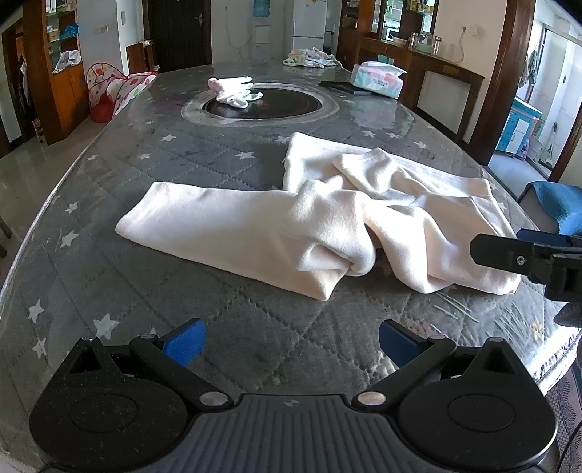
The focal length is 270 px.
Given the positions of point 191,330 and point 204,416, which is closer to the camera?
point 204,416

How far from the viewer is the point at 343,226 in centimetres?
12.8

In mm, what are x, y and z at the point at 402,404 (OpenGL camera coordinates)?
(26, -36, -55)

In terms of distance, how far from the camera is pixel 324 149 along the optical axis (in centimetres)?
32.2

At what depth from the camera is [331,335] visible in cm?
17.4

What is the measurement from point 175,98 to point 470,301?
66.7cm

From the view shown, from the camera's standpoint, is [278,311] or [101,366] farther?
[278,311]

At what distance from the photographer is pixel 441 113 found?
1.969 meters

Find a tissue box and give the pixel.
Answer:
(378, 78)

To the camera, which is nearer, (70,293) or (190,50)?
(70,293)

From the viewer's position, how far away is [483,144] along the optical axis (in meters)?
1.709

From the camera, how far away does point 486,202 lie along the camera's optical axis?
0.203m

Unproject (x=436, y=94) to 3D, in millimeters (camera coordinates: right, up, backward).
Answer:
(1334, 1504, -1931)

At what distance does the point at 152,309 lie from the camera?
0.578 ft

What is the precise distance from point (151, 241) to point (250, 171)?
13.9 centimetres

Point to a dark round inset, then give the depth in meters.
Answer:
(276,106), 0.461 meters

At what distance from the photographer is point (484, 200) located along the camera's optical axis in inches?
8.03

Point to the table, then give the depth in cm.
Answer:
(153,153), 32.7 cm

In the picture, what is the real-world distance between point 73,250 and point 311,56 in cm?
99.8

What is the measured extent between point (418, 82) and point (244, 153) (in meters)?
2.684
